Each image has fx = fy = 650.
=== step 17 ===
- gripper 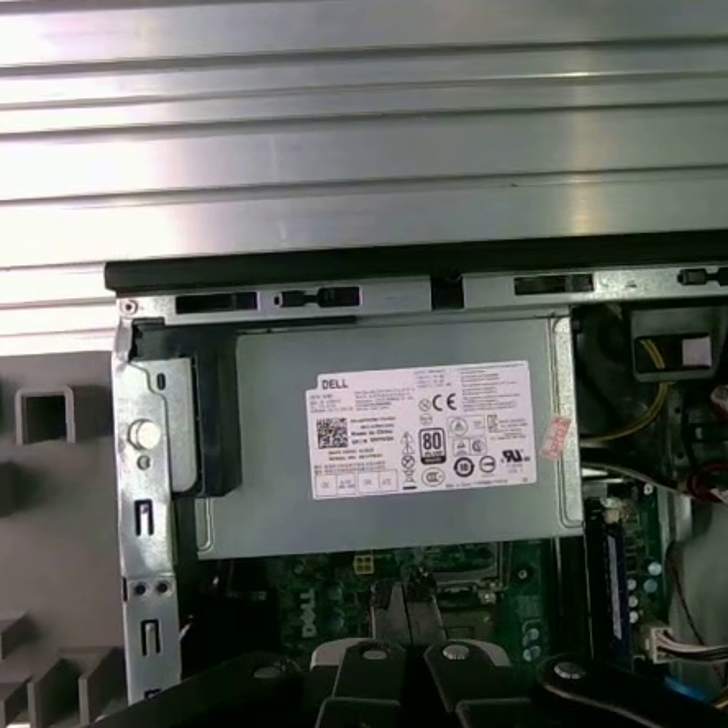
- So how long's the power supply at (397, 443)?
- About 11.4cm.
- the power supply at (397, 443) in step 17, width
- Somewhere near 7.6cm.
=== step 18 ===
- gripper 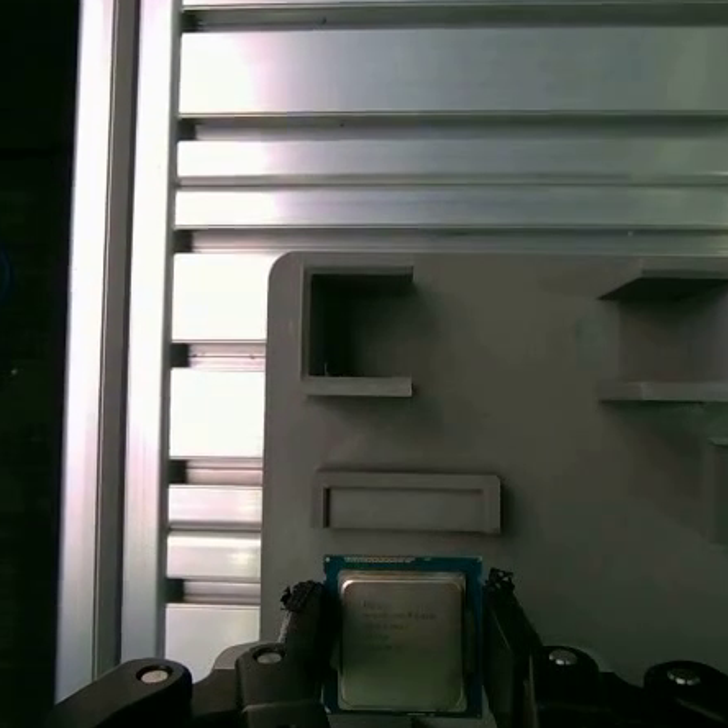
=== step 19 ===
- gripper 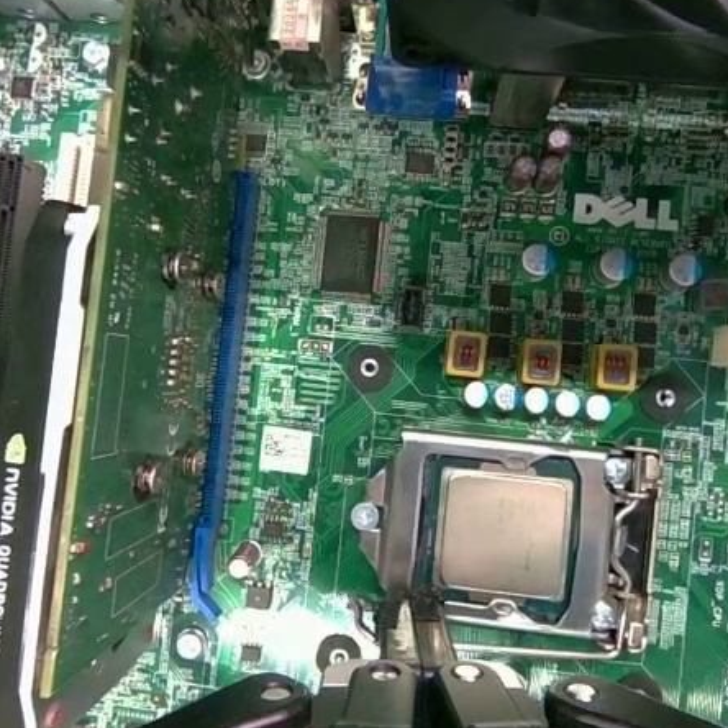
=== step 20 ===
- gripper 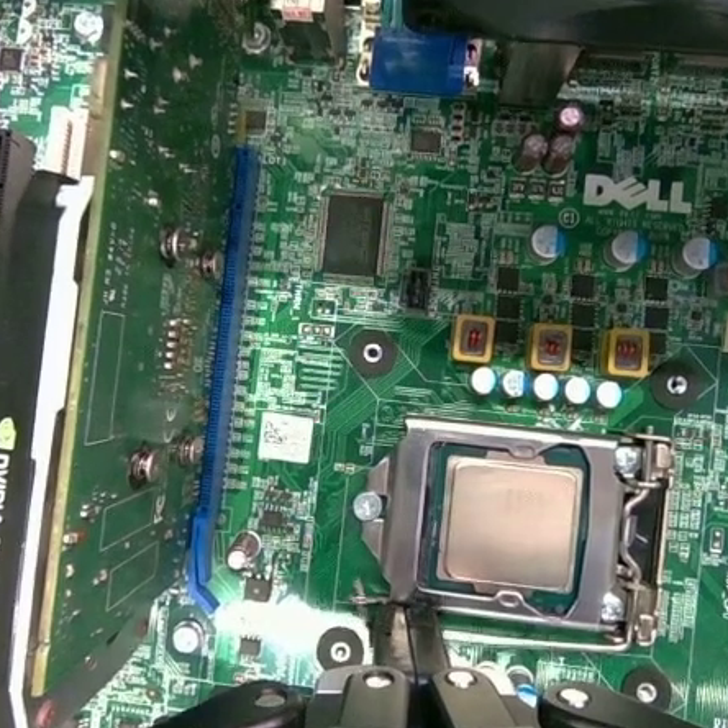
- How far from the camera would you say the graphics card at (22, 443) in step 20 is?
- 9.7cm or so.
